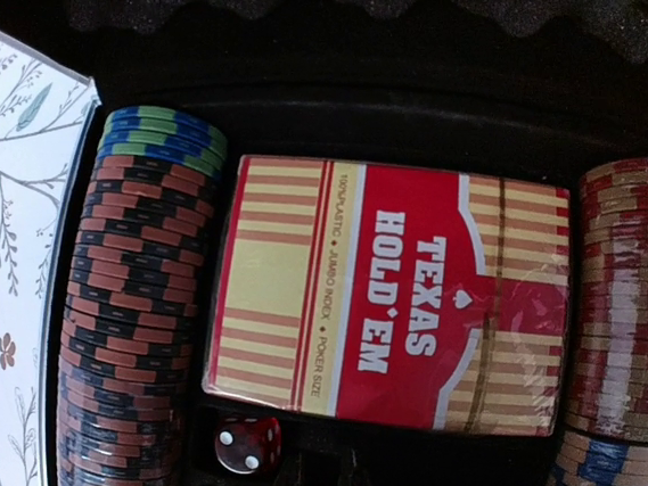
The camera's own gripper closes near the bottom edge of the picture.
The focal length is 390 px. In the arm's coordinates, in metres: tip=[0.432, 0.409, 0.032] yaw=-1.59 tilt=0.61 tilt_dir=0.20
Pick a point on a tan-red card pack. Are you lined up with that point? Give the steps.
Tan-red card pack: pixel (390, 297)
Going straight down, the gripper lands at: (322, 470)
Gap right in the picture ~ 0.018 m
Gap up in the picture ~ 0.045 m
Picture right, in the arm's axes = (cos(yaw), sin(yaw)) = (cos(-1.59), sin(-1.59)) = (-0.019, -1.000)
Picture up, in the arm's axes = (-sin(yaw), cos(yaw)) = (1.000, -0.019)
Move = gap right * picture right + gap up * picture up = 0.018 * (-0.019, -1.000) + 0.045 * (1.000, -0.019) = (0.045, -0.019) m
New position = tip + move = (0.432, 0.409) + (0.045, -0.019) = (0.477, 0.390) m
Distance to move = sqrt(0.045**2 + (-0.019)**2) = 0.049 m
Lined up (within 0.02 m)? 0.049 >= 0.02, so no
